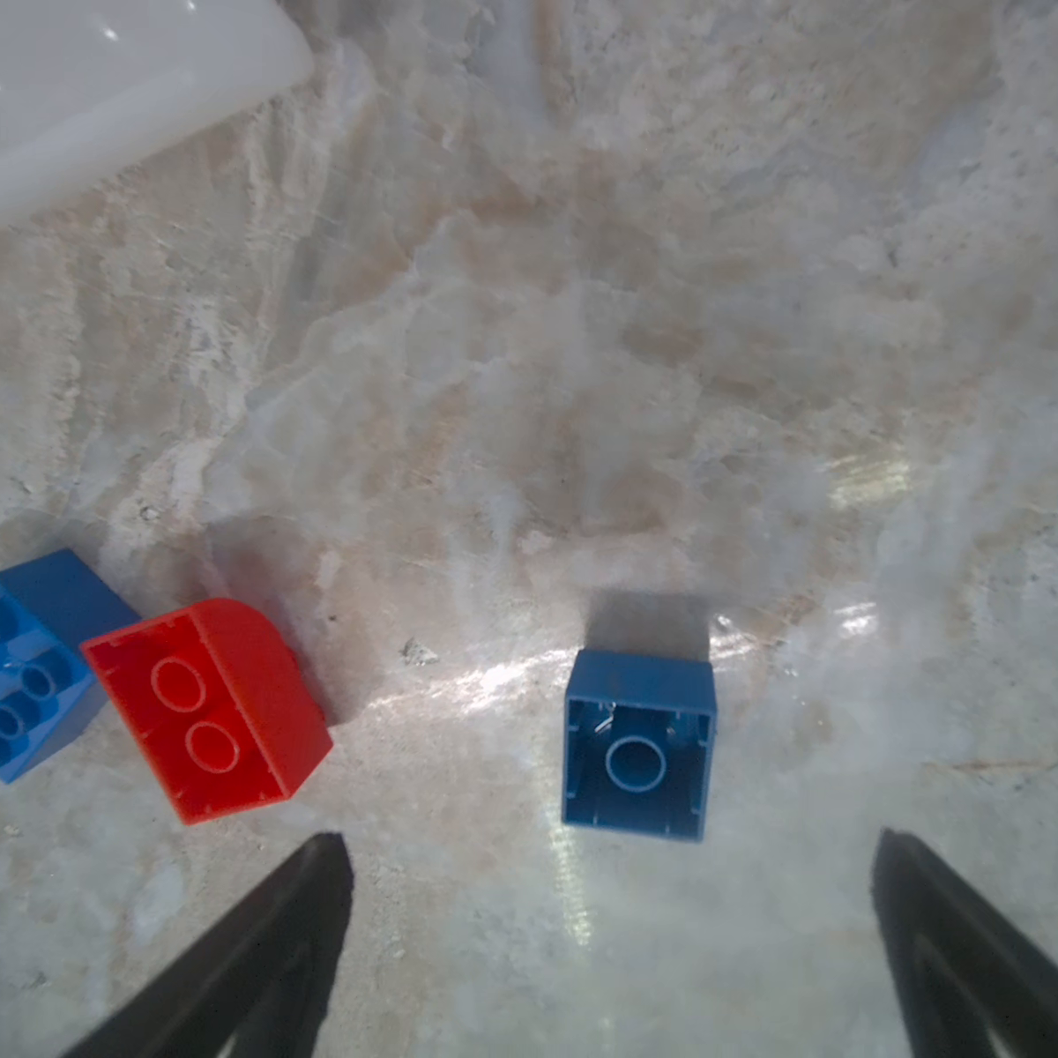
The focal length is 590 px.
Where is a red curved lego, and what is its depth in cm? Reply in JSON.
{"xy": [201, 677], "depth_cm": 13.6}
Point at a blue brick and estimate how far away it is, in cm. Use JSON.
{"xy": [1, 689], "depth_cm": 14.8}
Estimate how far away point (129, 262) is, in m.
0.132
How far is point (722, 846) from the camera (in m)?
0.158
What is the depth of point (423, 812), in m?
0.166
